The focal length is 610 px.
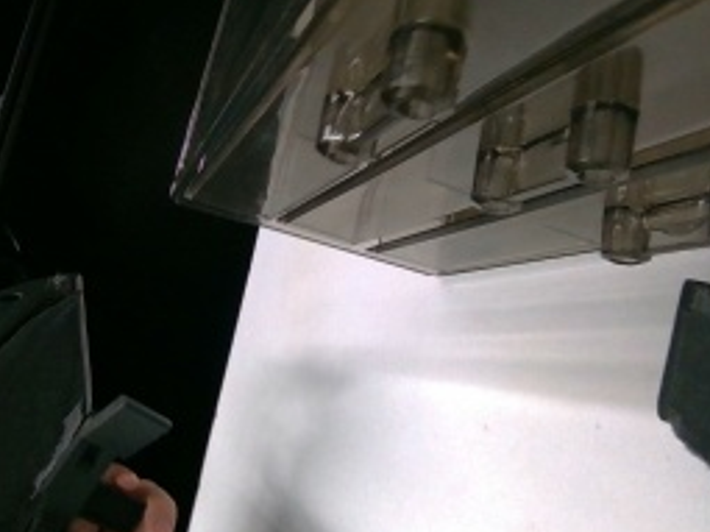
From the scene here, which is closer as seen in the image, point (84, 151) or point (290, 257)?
point (290, 257)

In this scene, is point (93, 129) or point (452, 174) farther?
point (93, 129)

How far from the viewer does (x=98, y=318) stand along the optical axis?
3.424 feet

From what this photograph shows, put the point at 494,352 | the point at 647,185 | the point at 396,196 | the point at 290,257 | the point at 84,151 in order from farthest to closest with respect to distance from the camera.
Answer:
the point at 84,151, the point at 290,257, the point at 494,352, the point at 396,196, the point at 647,185

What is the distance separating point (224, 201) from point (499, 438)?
0.358ft

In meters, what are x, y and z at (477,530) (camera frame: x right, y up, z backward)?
(0.036, -0.078, -0.184)

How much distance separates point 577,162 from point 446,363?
0.433 feet

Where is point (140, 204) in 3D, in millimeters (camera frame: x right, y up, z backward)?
(-383, 109, -1049)

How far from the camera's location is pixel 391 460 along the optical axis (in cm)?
23.6

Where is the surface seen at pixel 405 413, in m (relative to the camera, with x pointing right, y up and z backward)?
(0.019, -0.057, -0.236)

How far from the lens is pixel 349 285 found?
311mm

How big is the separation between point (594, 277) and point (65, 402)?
13.5 cm

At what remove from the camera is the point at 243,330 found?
483 millimetres

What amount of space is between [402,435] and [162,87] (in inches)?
38.30

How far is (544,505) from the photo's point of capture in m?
0.16

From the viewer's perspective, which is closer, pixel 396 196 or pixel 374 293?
pixel 396 196

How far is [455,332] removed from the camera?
0.713 ft

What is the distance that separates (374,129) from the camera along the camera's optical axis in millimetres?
102

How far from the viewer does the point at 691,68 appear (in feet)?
0.28

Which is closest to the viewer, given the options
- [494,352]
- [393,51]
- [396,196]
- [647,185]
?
[393,51]

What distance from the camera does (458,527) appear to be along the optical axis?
192 mm

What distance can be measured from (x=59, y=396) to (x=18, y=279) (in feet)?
3.48

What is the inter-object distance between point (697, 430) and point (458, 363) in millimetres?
129
